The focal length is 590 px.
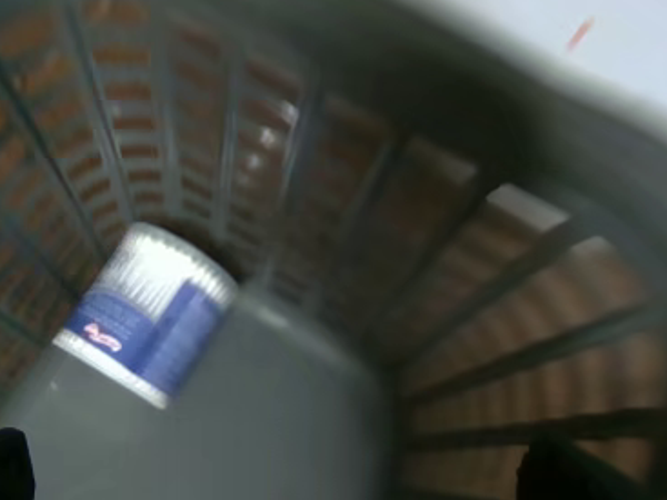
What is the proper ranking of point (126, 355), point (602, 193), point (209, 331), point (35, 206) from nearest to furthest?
point (602, 193) → point (35, 206) → point (126, 355) → point (209, 331)

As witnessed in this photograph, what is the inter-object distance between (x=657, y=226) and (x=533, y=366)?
9.3 centimetres

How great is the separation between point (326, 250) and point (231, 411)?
13.8cm

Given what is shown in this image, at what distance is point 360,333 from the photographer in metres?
0.370

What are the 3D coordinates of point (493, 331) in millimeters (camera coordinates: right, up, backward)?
(74, -38, -285)

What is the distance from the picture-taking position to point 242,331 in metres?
0.395

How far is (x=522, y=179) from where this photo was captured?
8.43 inches

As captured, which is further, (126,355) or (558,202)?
(126,355)

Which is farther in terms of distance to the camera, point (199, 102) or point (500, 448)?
point (500, 448)

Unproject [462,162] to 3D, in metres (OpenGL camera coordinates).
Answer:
(0.046, 0.032, -0.221)

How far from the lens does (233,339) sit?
0.392 meters

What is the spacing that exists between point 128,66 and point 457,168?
14.6 cm

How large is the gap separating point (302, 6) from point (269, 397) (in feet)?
0.846

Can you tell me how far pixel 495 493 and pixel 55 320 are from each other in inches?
10.35

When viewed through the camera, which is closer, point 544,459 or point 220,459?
point 544,459

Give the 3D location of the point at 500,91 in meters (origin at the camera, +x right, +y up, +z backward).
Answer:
(0.054, 0.052, -0.200)

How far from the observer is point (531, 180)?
213mm

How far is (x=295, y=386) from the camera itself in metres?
0.391

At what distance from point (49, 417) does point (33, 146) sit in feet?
0.624

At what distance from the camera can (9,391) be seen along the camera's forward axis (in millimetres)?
336

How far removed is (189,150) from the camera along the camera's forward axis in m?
0.293

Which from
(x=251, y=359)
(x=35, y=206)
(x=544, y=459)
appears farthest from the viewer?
(x=251, y=359)

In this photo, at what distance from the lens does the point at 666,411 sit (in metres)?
0.205
